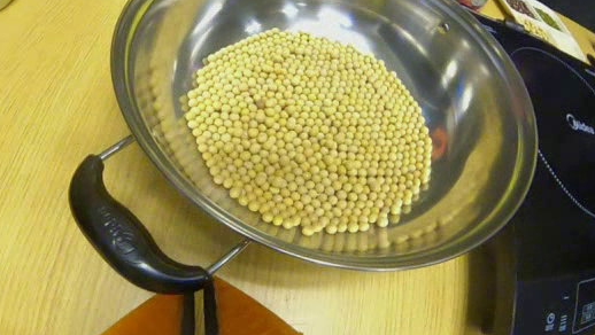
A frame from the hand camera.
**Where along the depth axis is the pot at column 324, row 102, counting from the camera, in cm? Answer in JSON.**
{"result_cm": 24.8}

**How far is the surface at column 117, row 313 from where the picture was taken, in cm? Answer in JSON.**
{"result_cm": 16.0}

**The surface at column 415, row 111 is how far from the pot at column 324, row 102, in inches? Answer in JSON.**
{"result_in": 2.8}

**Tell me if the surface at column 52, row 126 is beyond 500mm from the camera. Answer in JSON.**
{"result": false}

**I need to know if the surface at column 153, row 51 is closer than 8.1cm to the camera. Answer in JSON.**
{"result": false}

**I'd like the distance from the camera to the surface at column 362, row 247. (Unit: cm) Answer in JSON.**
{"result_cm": 18.3}

